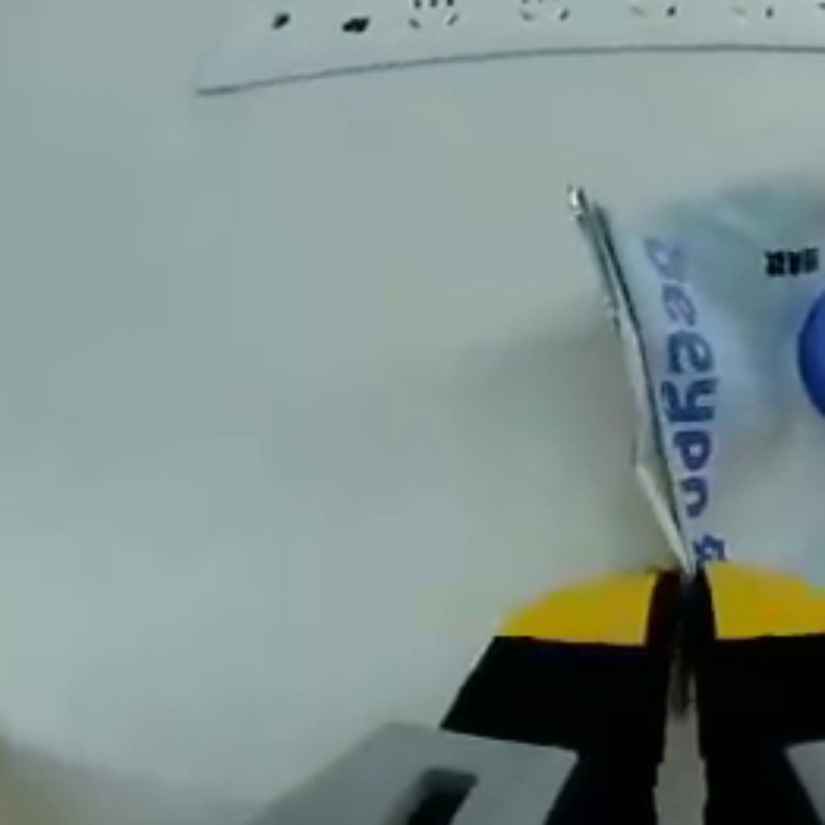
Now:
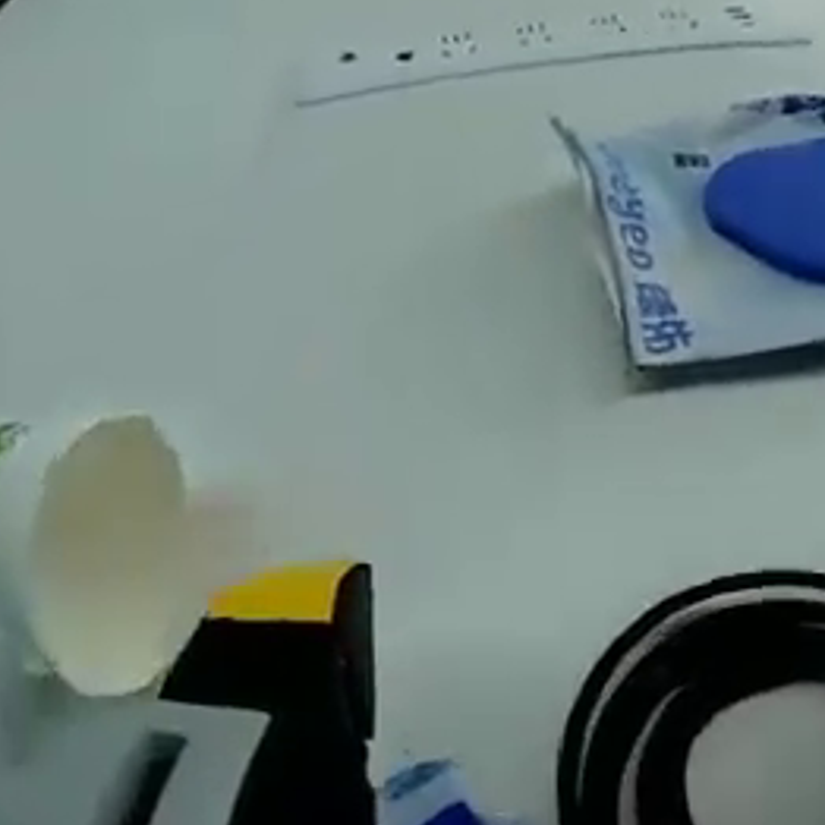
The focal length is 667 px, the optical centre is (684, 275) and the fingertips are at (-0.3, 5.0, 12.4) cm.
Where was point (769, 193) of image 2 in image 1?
out of view
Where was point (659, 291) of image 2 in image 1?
[719, 549]
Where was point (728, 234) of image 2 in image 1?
out of view
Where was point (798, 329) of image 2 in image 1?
out of view
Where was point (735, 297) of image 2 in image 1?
out of view
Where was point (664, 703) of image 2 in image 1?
out of view
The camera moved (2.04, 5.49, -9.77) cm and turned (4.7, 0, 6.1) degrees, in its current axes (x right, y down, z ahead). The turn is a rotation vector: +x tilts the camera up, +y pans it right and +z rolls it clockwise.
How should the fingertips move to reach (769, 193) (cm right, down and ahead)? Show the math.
In image 1: out of view, so can't triangulate
Depth by eye: about 24.6 cm
Right of the camera = (x - centre x) * depth / focal length = (769 - 684) * 24.6 / 667 = 3.1 cm
Down from the camera = (y - centre y) * depth / focal length = (193 - 275) * 24.6 / 667 = -3.0 cm
From the fingertips = (right, down, depth) - fingertips = (3.1, -3.0, 24.6) - (-0.3, 5.0, 12.4) = (3.4, -8.0, 12.2) cm
Between the fingers? no
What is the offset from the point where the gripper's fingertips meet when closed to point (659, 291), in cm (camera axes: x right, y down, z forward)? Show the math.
In image 1: (719, 549)
Lens distortion: significant, but it mostly cancels in the depth
With the camera's turn undone = (719, 549) rotated by (-4.7, 0, -6.1) degrees = (753, 610)
Parallax in y = 610 - 291 = 319 px
Pixels from centre = 610 - 275 = 335 px
Depth = (focal length * move down - pixels from centre * move ahead) / parallax = (667 * 5.49 - 335 * (-9.77)) / 319 = (3661.83 - (-3272.95)) / 319 = 6934.78 / 319 = 21.7 cm
Right of the camera = (x - centre x) * depth / focal length = (659 - 684) * 21.7 / 667 = -0.8 cm
Down from the camera = (y - centre y) * depth / focal length = (291 - 275) * 21.7 / 667 = 0.5 cm
From the fingertips = (right, down, depth) - fingertips = (-0.8, 0.5, 21.7) - (-0.3, 5.0, 12.4) = (-0.5, -4.5, 9.3) cm
Between the fingers? no
